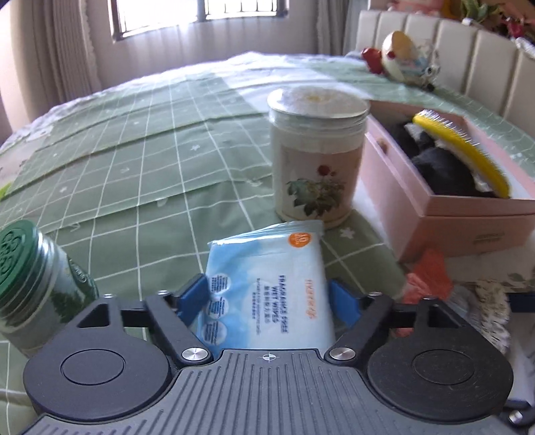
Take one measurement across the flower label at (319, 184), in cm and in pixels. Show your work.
True span ≈ 5.7 cm
Endpoints: (281, 184), (355, 184)
Span in the image = 355 − 281 = 74 px
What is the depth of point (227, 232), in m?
0.198
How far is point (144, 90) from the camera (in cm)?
60.4
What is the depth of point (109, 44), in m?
1.198
